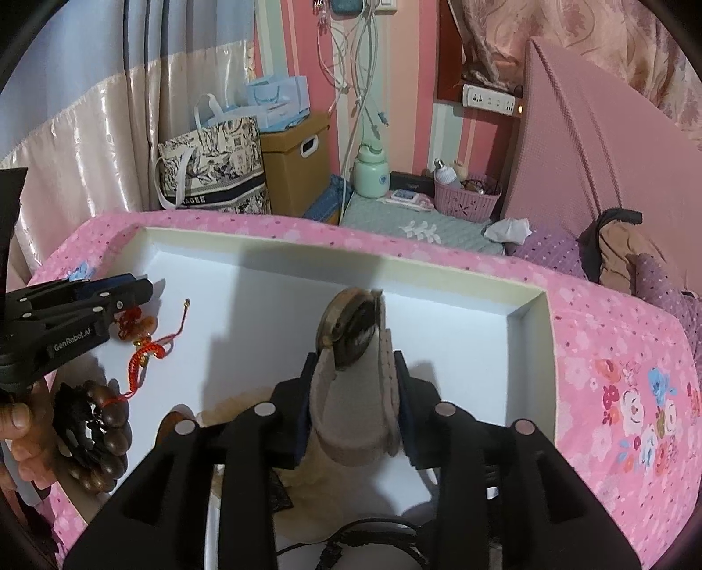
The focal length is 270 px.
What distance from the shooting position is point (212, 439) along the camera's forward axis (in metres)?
0.07

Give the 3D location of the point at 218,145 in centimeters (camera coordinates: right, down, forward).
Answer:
(-26.4, -28.2, 43.3)

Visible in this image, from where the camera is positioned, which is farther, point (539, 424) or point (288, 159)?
point (288, 159)

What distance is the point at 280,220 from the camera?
0.24m

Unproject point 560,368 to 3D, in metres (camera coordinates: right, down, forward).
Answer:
(0.138, 0.054, 0.133)

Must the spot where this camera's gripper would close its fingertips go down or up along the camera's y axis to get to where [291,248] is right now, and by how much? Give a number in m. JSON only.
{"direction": "up", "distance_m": 0.063}

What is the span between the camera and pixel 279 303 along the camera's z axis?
0.18 metres

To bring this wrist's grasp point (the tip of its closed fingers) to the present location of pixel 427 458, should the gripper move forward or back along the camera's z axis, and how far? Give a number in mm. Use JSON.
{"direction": "back", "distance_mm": 66}

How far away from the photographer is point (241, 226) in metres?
0.23

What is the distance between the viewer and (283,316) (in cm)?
17.5

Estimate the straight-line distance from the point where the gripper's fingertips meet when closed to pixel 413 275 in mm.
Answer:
66

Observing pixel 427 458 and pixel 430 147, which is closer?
pixel 427 458

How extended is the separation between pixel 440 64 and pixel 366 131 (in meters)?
0.31

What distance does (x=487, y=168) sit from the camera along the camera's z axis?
69.2 cm

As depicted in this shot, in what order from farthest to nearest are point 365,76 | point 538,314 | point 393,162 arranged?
point 393,162 → point 365,76 → point 538,314

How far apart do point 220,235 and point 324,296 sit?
92mm

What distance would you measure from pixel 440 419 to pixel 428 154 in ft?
2.68

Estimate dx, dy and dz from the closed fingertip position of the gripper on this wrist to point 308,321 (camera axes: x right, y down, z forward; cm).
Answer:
(-3.0, -1.5, 4.3)

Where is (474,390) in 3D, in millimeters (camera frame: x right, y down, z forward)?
(71, 60, 139)

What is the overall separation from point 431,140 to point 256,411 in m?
0.82

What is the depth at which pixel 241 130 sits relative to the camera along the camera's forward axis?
448 millimetres

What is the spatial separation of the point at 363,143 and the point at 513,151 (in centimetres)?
44.7

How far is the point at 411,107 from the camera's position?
62.5 centimetres

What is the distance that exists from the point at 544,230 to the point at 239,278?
0.74 m

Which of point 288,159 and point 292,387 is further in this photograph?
point 288,159

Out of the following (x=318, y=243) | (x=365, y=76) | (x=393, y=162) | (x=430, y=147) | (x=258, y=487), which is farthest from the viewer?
(x=393, y=162)

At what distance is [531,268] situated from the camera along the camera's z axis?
19.4 centimetres
